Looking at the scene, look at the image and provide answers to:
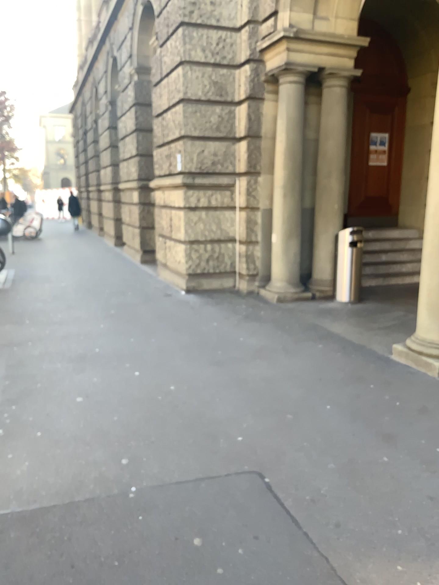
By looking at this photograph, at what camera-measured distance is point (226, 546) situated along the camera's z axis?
7.11 feet

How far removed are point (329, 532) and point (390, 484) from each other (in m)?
0.55

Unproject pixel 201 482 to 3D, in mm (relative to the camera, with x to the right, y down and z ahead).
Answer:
(-93, 1053, 2641)

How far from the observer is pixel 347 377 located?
13.4 ft

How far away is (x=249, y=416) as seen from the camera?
3.41 meters

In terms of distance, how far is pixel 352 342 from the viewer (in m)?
4.91

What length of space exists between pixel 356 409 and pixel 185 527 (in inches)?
66.8

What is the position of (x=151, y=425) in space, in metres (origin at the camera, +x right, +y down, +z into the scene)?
(-0.45, 0.92, 3.26)

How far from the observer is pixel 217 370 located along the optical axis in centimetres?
425

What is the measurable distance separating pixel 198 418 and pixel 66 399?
1.01 m

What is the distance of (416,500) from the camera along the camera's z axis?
251 centimetres

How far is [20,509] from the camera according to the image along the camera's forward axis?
2385 millimetres

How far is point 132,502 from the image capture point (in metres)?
2.45

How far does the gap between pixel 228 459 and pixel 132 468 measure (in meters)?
0.55

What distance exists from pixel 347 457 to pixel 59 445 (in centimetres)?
172

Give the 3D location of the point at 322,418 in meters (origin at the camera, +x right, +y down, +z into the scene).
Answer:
(0.71, 0.91, 3.38)

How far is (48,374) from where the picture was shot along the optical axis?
4.08 metres
